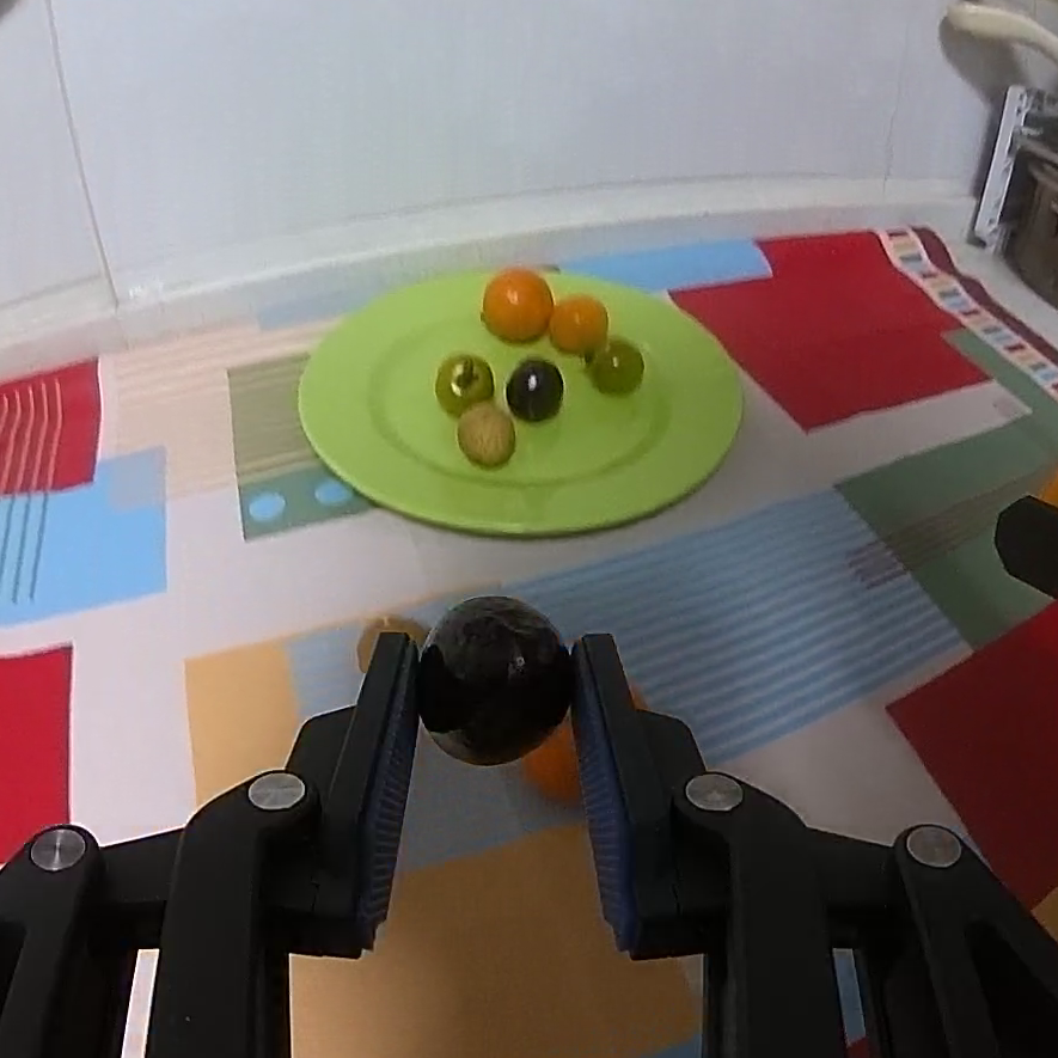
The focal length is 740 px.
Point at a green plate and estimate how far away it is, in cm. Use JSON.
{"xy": [611, 458], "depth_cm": 33.4}
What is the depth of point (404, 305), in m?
0.417
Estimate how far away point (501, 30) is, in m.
0.366
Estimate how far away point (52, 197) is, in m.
0.338
